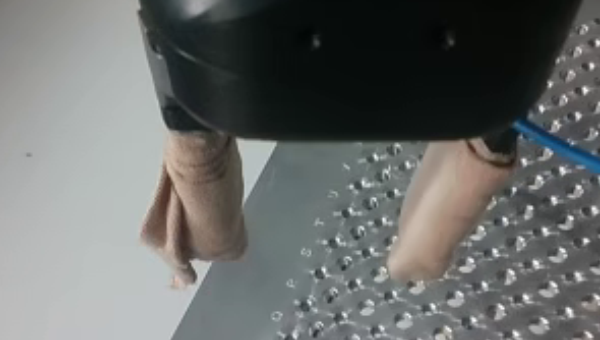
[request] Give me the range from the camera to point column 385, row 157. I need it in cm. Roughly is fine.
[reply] The depth is 37 centimetres.
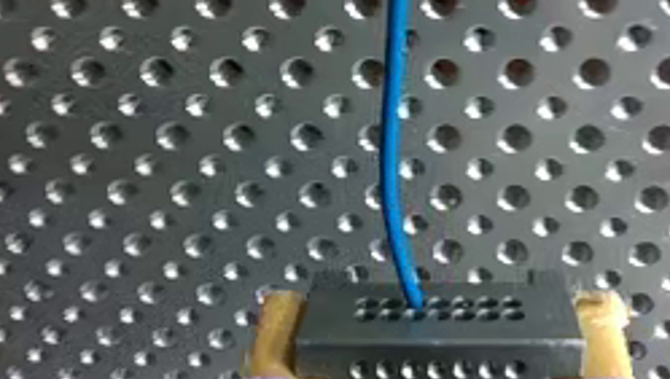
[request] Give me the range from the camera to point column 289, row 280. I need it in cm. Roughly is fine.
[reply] The depth is 27 centimetres.
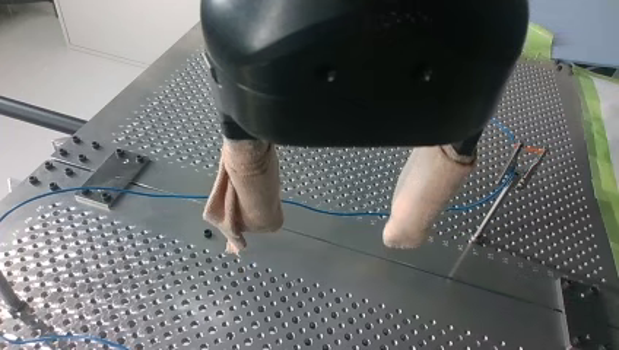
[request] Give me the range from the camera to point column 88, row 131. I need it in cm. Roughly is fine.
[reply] The depth is 66 centimetres.
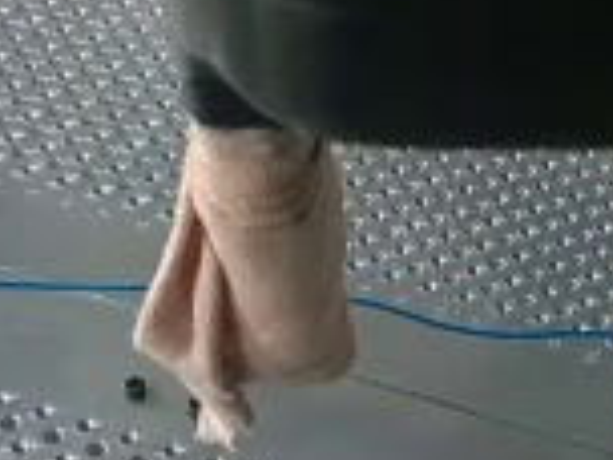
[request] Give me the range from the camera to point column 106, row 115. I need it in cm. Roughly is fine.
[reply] The depth is 70 centimetres.
